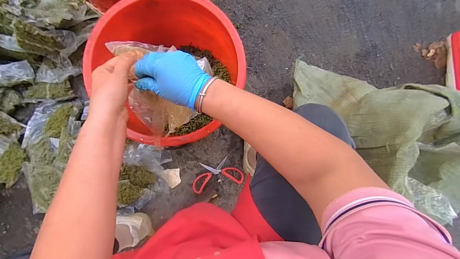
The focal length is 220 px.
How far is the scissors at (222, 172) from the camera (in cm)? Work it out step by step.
Edge pixels: (192, 187), (243, 174)
Actual size across the line of sight ≈ 19.5 cm
Size in the image = √((243 − 192)² + (187 − 174)²) = 53 px
Depth = focal length × actual size ÷ size in the image = 220 × 19.5 ÷ 53 = 80.9 cm
